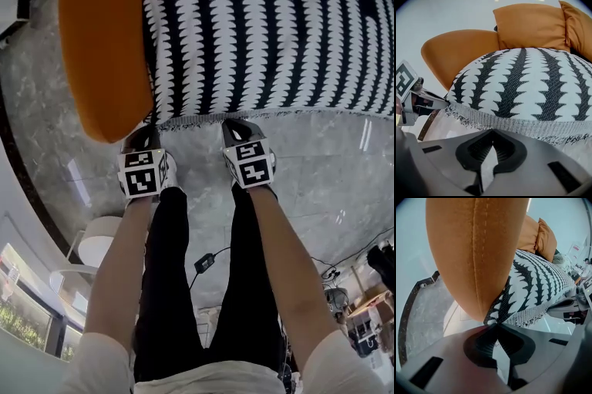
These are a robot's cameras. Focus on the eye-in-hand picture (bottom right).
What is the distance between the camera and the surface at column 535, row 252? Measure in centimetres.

About 40.9cm from the camera.

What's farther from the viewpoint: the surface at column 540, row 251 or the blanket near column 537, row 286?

The surface at column 540, row 251 sits farther back.

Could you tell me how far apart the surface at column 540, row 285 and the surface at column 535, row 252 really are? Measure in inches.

Around 22.3in, point to point.

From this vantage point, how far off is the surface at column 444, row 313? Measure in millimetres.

Approximately 341mm.

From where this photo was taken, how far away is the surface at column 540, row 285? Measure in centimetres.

The surface at column 540, row 285 sits about 13.1cm away.

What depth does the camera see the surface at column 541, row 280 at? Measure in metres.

Around 0.136m.

